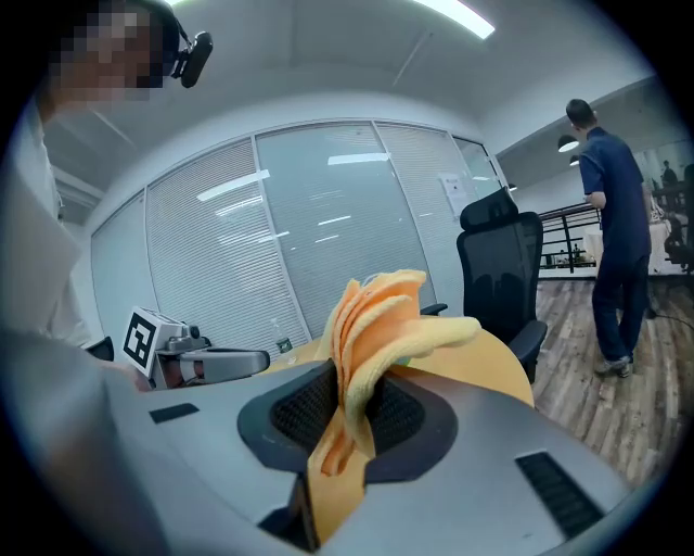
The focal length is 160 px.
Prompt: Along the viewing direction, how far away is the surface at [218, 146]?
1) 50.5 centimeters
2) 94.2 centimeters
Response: 2

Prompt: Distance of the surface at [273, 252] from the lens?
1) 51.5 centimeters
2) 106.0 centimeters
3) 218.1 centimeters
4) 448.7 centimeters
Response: 2

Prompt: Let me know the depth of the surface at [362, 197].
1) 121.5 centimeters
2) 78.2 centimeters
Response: 1

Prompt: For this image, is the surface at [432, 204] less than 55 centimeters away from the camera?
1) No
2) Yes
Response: 1

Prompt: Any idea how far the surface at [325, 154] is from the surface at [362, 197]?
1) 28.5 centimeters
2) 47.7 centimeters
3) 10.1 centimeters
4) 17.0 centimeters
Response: 2

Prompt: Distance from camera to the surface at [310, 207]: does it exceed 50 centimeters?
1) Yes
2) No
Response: 1

